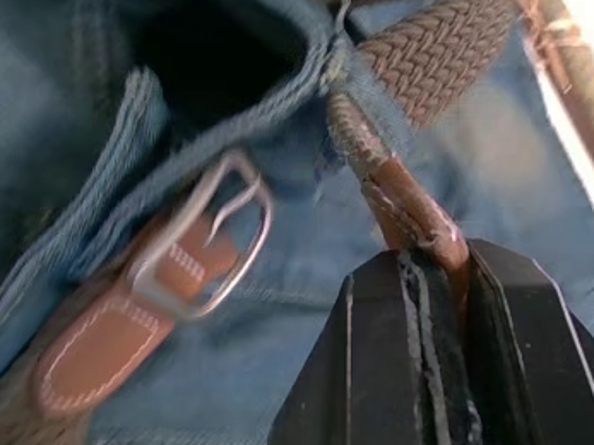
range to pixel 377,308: 7.2 centimeters.
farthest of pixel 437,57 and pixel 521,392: Pixel 437,57.
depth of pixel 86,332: 13.2 centimeters.
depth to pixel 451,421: 6.3 centimeters.
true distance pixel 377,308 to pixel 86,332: 7.7 centimeters.
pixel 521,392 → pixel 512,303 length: 1.2 centimeters.
